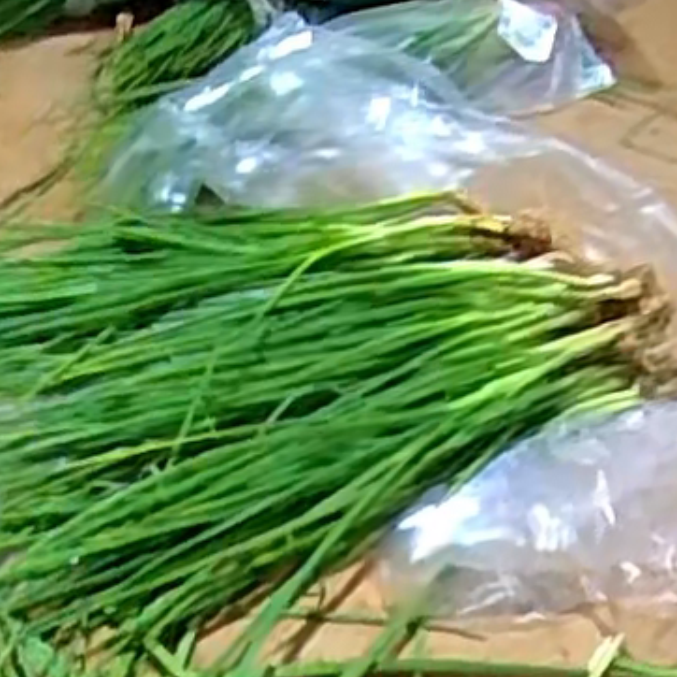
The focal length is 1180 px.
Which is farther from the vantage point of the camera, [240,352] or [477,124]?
[477,124]

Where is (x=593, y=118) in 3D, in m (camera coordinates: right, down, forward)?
(0.250, -0.217, 1.186)

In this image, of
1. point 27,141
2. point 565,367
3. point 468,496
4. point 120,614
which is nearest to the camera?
point 120,614

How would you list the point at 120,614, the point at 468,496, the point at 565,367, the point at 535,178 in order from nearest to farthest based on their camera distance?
the point at 120,614 → the point at 468,496 → the point at 565,367 → the point at 535,178

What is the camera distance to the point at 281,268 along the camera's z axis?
80.9cm

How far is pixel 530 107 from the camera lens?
1157 mm

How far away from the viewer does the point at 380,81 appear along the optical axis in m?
0.887

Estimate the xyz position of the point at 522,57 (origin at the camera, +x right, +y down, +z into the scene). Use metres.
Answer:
(0.177, -0.272, 1.149)

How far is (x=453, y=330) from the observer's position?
78.8cm

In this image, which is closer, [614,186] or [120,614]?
[120,614]

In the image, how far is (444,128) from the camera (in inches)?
35.53

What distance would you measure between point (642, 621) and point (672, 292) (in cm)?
26.9

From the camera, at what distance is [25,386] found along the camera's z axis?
0.733 metres

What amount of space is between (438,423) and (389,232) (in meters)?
0.185

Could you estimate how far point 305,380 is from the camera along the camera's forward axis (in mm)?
739

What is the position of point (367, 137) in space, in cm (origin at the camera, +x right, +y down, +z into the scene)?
(2.2, -15.2, 89.2)

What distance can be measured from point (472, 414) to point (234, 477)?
0.526ft

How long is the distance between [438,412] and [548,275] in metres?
0.171

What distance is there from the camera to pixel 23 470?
661mm

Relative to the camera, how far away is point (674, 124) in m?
1.189

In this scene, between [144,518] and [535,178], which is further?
[535,178]

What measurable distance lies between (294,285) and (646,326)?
0.821ft

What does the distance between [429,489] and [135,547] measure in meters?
0.182
